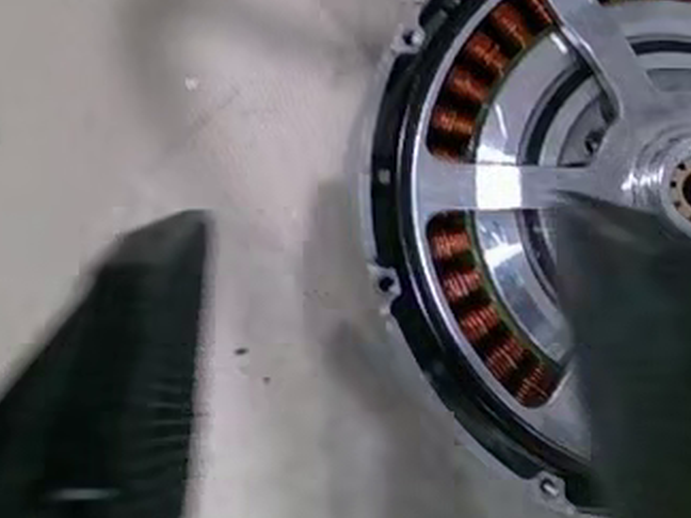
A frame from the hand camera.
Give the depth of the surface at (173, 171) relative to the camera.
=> 13.5 centimetres
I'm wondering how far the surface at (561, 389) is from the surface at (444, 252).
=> 2.7 centimetres
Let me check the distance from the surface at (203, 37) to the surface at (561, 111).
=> 5.9 centimetres
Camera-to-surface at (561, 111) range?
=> 13.3 centimetres
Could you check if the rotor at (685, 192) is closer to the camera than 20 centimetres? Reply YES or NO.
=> YES
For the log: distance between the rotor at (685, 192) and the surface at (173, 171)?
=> 7.9 centimetres
